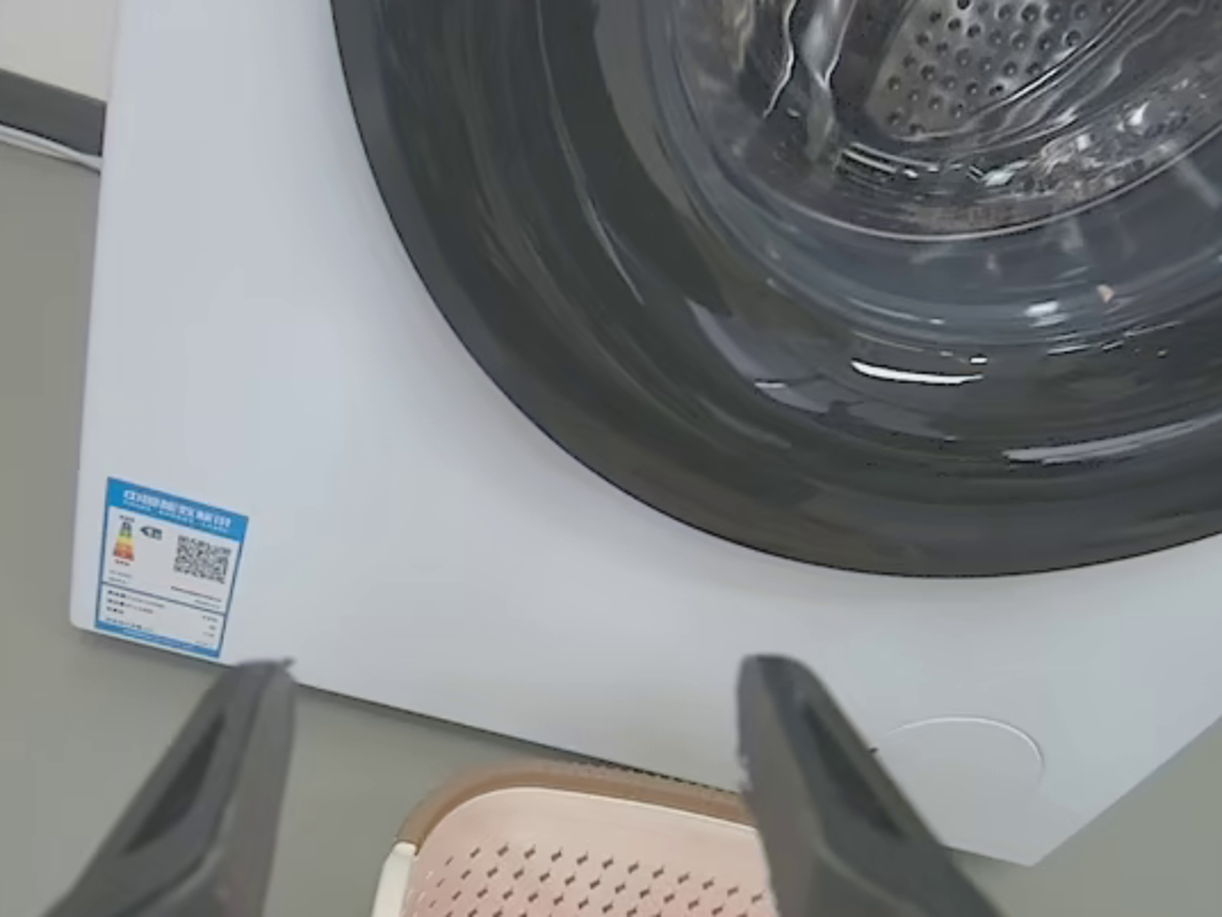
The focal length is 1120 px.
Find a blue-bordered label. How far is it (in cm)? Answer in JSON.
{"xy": [165, 557], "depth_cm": 62.7}
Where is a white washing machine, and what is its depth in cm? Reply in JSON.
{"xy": [894, 192], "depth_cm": 46.9}
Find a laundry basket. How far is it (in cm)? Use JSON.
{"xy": [591, 854], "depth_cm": 54.3}
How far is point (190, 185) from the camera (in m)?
0.475
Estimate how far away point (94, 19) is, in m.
1.013
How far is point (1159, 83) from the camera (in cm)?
44.7
